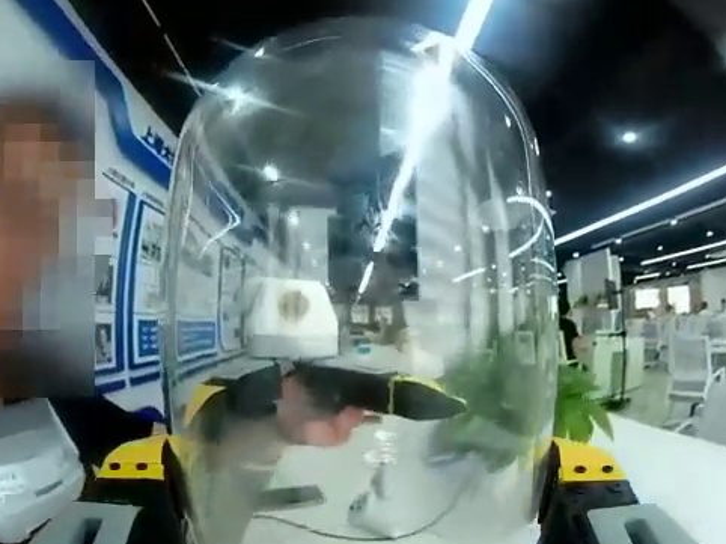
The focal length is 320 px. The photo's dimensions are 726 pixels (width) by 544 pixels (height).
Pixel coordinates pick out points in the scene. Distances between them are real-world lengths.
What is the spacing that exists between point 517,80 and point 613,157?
4.881ft

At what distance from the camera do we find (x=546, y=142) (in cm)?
254.4

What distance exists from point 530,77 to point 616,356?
318.8 centimetres

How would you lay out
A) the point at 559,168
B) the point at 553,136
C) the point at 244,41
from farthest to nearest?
the point at 559,168 → the point at 553,136 → the point at 244,41

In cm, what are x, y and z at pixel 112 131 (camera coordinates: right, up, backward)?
(-147.2, 84.9, -130.5)

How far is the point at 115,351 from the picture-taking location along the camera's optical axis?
1.39m

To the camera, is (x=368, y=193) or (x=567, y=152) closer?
(x=368, y=193)

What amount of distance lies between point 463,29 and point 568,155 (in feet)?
6.62

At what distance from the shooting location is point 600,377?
112.23 inches

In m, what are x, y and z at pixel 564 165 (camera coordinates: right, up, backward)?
(2.130, 1.164, -2.766)

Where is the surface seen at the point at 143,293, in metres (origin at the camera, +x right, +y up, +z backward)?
(-1.450, -0.123, -1.743)

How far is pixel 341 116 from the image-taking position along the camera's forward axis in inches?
3.12

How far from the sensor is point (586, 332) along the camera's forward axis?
3333 mm

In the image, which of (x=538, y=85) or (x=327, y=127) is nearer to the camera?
(x=327, y=127)

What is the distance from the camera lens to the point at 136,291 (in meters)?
1.67

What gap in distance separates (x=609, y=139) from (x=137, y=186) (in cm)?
393.3

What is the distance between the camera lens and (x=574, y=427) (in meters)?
0.41

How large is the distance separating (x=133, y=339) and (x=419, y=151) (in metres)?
2.15

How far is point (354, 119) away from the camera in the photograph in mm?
79

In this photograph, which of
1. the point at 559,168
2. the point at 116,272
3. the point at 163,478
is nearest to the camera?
the point at 163,478

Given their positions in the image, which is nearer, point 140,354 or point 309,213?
point 309,213

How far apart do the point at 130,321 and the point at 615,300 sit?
4632mm

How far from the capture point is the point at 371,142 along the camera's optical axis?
0.256 feet
